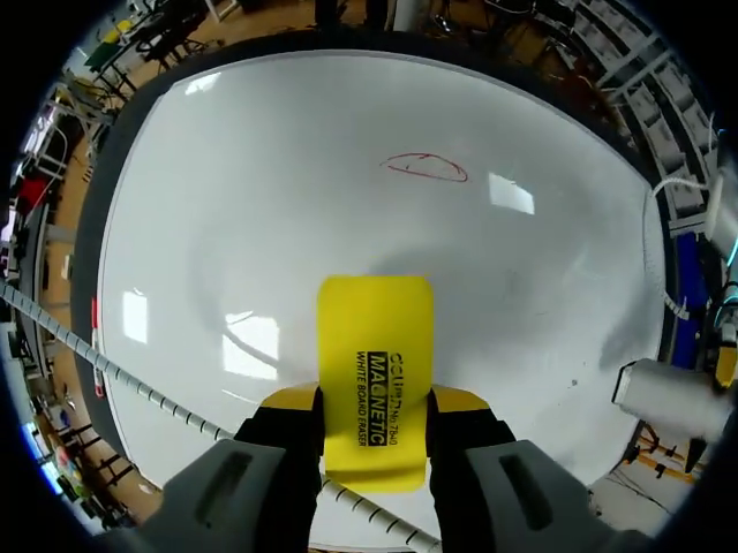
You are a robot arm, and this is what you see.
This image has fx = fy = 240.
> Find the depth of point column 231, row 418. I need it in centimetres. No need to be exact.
Maybe 16 cm.
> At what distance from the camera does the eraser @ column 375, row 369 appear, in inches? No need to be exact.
Approximately 4 in.
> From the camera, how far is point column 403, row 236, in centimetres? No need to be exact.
Roughly 17 cm from the viewpoint.
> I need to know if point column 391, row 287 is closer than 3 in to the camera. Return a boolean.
False
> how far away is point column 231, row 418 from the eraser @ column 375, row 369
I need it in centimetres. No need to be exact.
The distance is about 16 cm.
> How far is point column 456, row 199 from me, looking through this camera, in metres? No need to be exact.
Its depth is about 0.17 m.
